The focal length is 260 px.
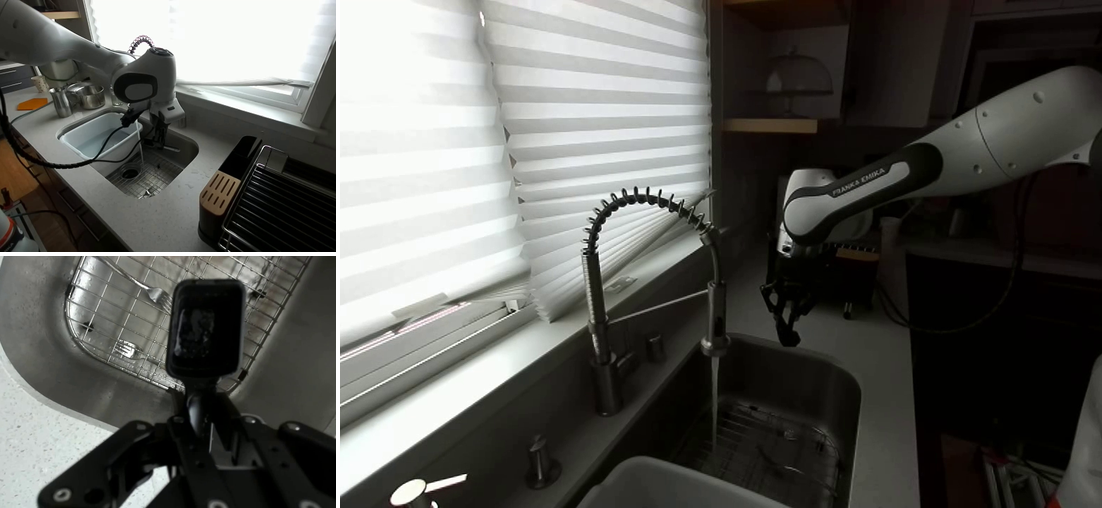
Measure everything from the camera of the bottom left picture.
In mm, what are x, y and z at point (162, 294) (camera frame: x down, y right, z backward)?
(-155, -11, -455)

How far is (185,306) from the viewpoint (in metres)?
0.135

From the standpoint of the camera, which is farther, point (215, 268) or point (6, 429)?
point (215, 268)

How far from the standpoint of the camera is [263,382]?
19.57 inches

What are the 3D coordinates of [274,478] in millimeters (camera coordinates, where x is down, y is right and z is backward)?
(31, 34, -84)

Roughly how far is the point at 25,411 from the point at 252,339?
0.423 metres

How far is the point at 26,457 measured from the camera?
257mm

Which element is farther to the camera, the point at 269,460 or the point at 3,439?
the point at 3,439

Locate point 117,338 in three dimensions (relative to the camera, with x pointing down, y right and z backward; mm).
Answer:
(-80, -92, -466)

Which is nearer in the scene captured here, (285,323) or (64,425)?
(64,425)

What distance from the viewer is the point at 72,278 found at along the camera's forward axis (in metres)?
0.418

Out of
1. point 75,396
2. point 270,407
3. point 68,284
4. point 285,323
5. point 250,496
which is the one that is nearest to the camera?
point 250,496

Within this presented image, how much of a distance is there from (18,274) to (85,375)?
0.170 metres

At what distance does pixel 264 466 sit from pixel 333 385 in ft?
1.091

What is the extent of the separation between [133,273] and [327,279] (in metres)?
0.335

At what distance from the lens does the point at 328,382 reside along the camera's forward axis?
0.373 m

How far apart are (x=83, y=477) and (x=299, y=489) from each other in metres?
0.068

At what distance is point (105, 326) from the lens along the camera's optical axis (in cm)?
45.6

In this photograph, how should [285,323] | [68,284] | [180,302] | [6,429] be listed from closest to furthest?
[180,302], [6,429], [68,284], [285,323]

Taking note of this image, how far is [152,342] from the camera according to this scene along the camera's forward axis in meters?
0.479

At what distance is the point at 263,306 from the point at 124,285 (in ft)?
0.873

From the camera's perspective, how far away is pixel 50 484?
83 mm

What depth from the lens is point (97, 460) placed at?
3.76 inches
